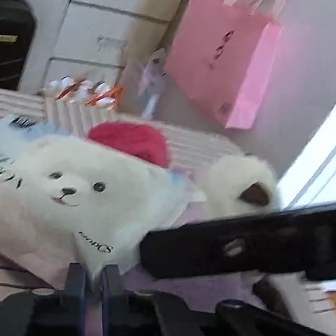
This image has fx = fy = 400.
In this image, the spot at pixel (108, 8) is behind the pink gift bag at (224, 62) by roughly 0.178 meters.
The photo places the spot at pixel (179, 104) at a depth of 1.128 meters.
The distance separating the pink gift bag at (224, 62) and the spot at pixel (249, 223) is roughly 0.838 meters.
The range offset of the spot at pixel (196, 116) beyond the spot at pixel (249, 223) is 0.936 meters.
The distance from the camera to the spot at pixel (271, 252) is 0.119 meters.
Ranking the spot at pixel (247, 80) and the spot at pixel (165, 71) by depth, the farther comes out as the spot at pixel (165, 71).
In the real scene, the spot at pixel (196, 116) and the spot at pixel (108, 8) are separated by 0.402 meters, point to point.
